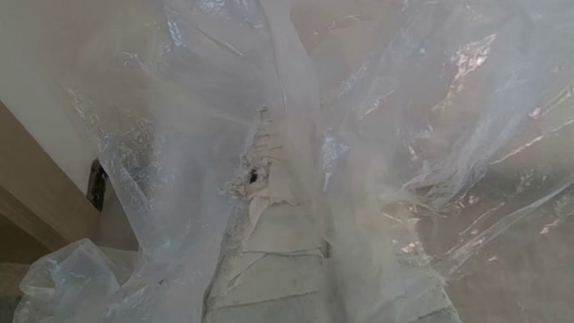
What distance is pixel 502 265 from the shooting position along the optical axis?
2.516 feet

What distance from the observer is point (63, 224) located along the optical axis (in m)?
0.689

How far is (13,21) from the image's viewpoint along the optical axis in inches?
19.53

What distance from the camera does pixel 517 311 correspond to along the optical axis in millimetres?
740

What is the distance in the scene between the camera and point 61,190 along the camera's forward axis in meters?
0.682

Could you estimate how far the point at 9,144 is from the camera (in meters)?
0.533
